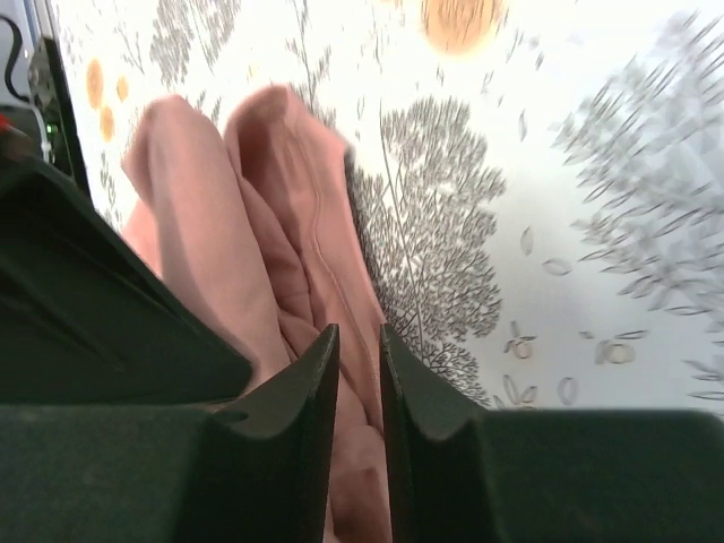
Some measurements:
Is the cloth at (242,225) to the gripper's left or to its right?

Left, that's it.

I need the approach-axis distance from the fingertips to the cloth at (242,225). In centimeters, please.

3.5 centimeters more.

